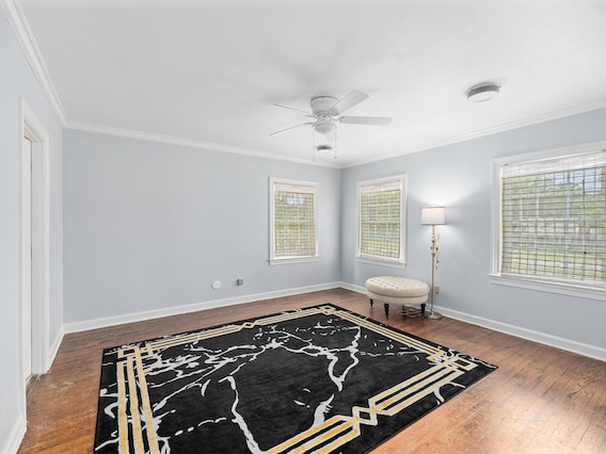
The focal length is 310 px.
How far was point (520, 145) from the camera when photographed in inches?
155

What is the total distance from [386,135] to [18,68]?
4.06 meters

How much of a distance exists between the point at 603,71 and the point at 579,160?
113 centimetres

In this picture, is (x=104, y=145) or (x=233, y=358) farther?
(x=104, y=145)

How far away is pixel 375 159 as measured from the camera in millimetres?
5891

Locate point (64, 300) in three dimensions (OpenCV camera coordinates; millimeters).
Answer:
(-3069, 942, 3838)

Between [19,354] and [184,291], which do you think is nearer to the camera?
[19,354]

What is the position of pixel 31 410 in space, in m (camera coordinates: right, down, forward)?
(-2.08, 1.41, 2.28)

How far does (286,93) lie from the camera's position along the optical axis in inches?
119

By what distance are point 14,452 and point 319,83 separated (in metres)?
3.49

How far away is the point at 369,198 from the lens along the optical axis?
611cm

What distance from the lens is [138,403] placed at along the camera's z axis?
2.39m

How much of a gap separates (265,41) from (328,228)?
463 centimetres

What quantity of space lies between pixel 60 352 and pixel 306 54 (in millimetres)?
3937

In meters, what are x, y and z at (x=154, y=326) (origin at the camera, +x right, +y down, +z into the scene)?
(-2.05, 1.37, 4.13)

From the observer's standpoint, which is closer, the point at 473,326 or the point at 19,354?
the point at 19,354

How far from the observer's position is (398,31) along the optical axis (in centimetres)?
210

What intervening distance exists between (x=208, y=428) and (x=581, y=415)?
2.78m

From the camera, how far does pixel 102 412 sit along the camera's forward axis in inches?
89.1

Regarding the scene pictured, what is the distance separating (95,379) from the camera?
2.74m

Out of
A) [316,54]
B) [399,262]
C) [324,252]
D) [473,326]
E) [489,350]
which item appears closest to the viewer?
[316,54]

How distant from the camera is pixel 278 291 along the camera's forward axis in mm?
5781

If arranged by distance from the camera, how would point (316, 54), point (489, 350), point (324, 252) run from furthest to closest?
point (324, 252)
point (489, 350)
point (316, 54)
